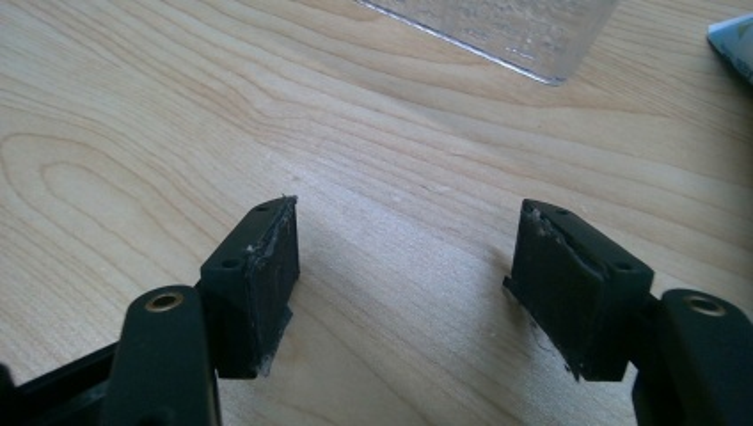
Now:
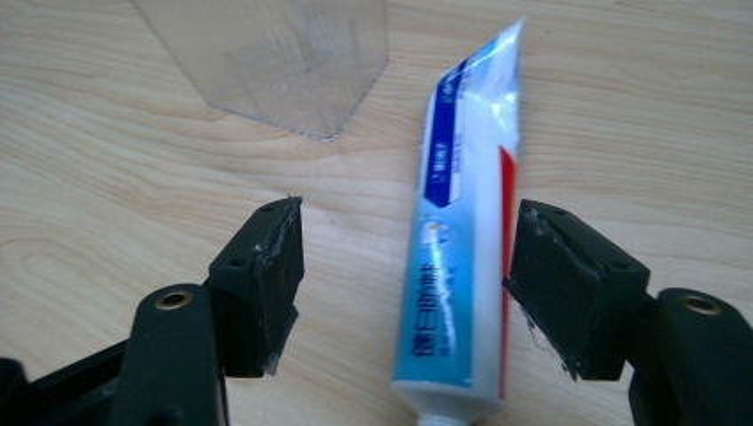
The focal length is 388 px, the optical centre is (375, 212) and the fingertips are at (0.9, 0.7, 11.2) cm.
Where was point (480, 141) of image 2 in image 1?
out of view
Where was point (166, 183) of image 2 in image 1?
[288, 95]
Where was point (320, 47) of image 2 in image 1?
out of view
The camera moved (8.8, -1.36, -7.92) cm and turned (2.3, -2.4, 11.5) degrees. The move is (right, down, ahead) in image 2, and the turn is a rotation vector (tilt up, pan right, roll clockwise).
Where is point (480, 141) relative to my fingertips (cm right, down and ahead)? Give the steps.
Same point in image 1: out of view, so can't triangulate
Depth by eye ≈ 16.8 cm
Right of the camera = (x − centre x) × depth / focal length = (480 − 375) × 16.8 / 388 = 4.5 cm
Down from the camera = (y − centre y) × depth / focal length = (141 − 212) × 16.8 / 388 = -3.1 cm
From the fingertips = (right, down, depth) − fingertips = (4.5, -3.1, 16.8) − (0.9, 0.7, 11.2) = (3.6, -3.8, 5.6) cm
Between the fingers? no
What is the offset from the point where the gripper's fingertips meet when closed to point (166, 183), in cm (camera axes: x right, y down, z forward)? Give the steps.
Same point in image 1: (288, 95)
Lens distortion: small
Without the rotation = (288, 95) rotated by (-2.3, 2.4, -11.5) degrees = (286, 130)
Parallax in x = 286 − 166 = 120 px
Pixels from centre = 286 − 375 = -89 px
Depth = (focal length × move right − pixels from centre × move ahead) / parallax = (388 × 8.8 − (-89) × (-7.92)) / 120 = (3414.4 − 704.88) / 120 = 2709.52 / 120 = 22.6 cm
Right of the camera ≈ -12.4 cm
Down from the camera ≈ -1.7 cm
From the fingertips = (right, down, depth) − fingertips = (-12.4, -1.7, 22.6) − (0.9, 0.7, 11.2) = (-13.3, -2.4, 11.4) cm
Between the fingers? no
